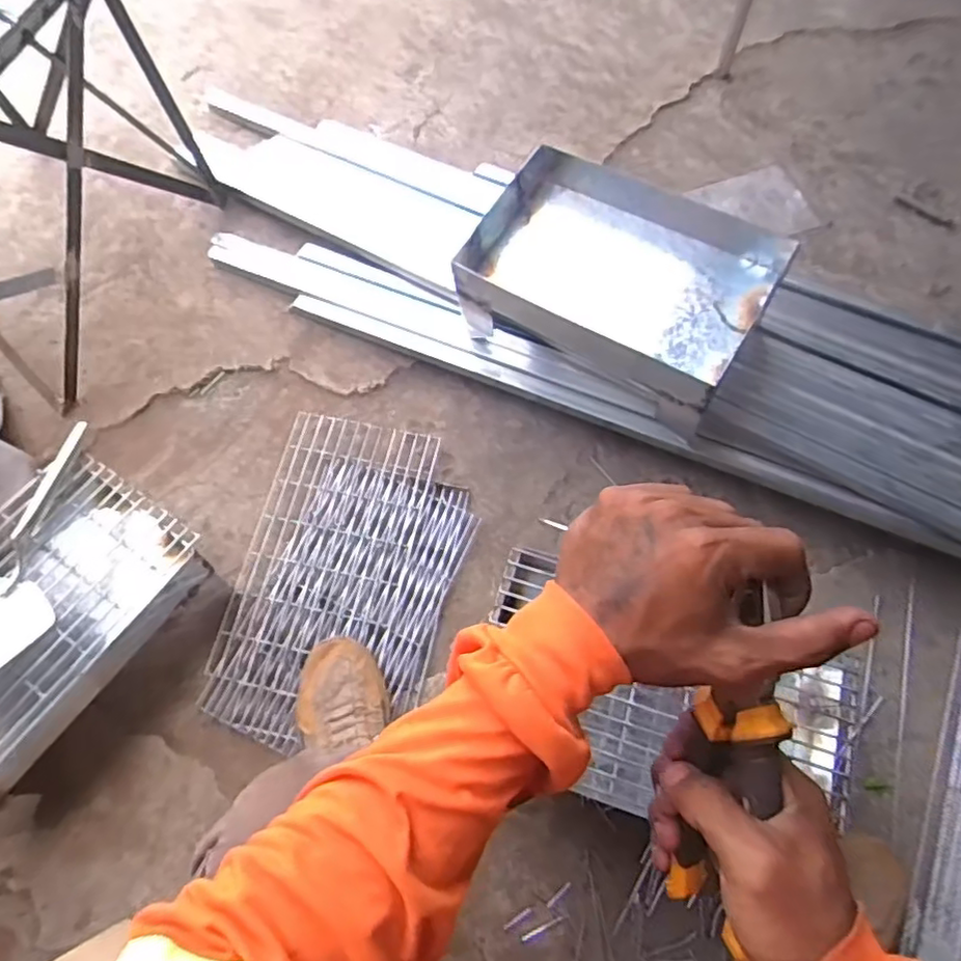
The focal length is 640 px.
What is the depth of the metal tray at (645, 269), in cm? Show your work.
Edges: (481, 219), (748, 335)
Physical size ≈ 39.8 cm
Apparent size = sqrt((748 - 481)^2 + (335 - 219)^2) = 291 px
Distance from the camera = focal length * physical size / apparent size = 640 * 39.8 / 291 = 87.5 cm
